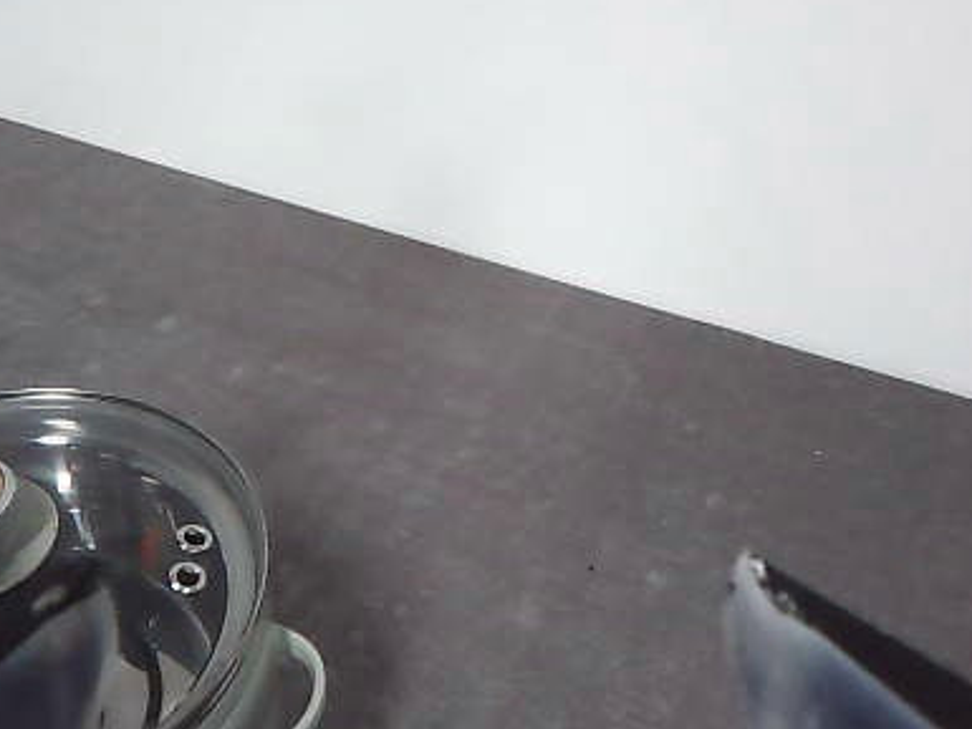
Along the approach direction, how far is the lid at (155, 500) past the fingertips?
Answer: 369 mm
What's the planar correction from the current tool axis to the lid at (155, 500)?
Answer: left: 128 mm and down: 186 mm
